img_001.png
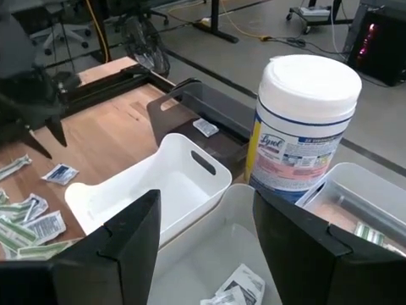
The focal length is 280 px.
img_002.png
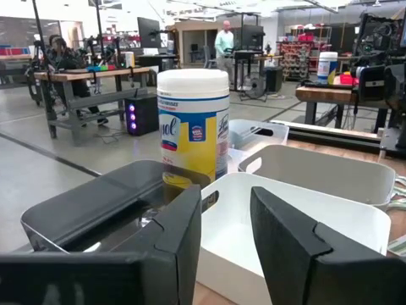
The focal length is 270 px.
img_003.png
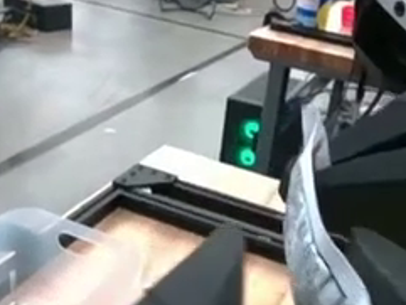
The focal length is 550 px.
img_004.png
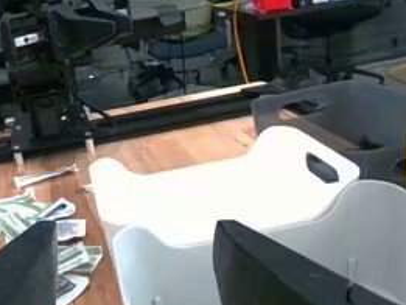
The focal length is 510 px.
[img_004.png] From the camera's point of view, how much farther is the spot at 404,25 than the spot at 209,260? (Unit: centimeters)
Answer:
347.4
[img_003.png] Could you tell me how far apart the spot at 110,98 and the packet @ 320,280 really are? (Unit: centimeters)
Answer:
329.0
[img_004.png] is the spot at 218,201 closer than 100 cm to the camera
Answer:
Yes.
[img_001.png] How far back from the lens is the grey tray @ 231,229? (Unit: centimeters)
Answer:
40.0
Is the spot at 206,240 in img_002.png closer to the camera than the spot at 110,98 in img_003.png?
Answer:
Yes.
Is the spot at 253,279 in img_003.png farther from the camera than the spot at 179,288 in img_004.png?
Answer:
Yes.
